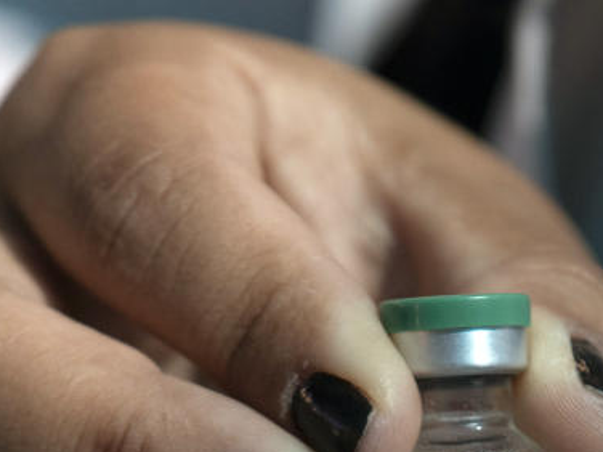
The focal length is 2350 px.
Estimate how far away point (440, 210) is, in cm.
27.0
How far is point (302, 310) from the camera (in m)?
0.234
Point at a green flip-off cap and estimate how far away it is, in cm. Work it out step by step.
Pixel: (454, 311)
Endpoints: (379, 314), (528, 308)
Size in pixels = sqrt((528 - 379)**2 + (314 - 308)**2) = 149 px
True size ~ 1.5 cm
Distance = focal length * true size / size in pixels = 2350 * 1.5 / 149 = 23.7 cm
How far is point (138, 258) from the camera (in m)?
0.247
